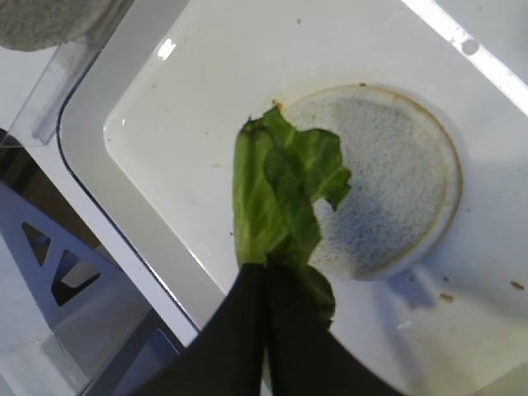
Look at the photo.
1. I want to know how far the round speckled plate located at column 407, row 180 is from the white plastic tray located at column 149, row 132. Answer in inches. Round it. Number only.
6
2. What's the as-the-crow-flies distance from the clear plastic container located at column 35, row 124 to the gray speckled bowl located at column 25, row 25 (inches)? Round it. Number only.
3
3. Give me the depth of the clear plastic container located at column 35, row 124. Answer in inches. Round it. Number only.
10
